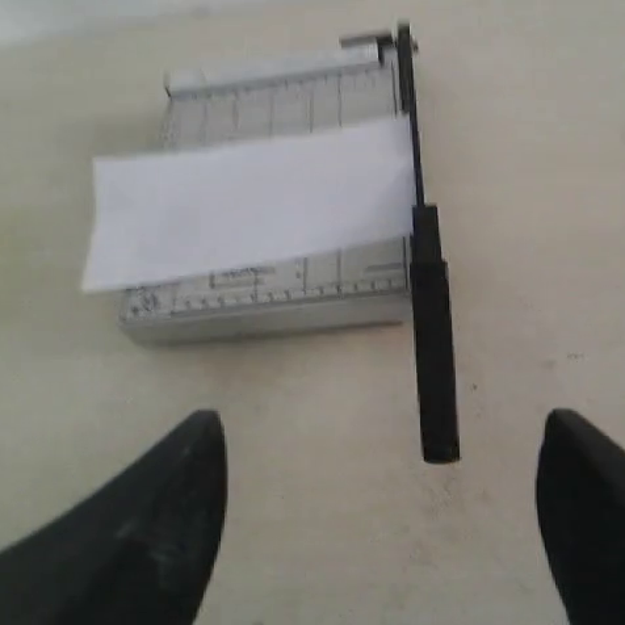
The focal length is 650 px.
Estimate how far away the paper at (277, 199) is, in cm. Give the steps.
True size ≈ 21.0 cm
Opposite edges: (95, 225), (414, 181)
Size in pixels = √((414 - 95)² + (225 - 181)²) = 322 px
Depth = focal length × true size / size in pixels = 650 × 21.0 / 322 = 42.4 cm
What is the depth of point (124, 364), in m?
0.413
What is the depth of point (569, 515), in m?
0.103
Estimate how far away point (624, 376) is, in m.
0.359
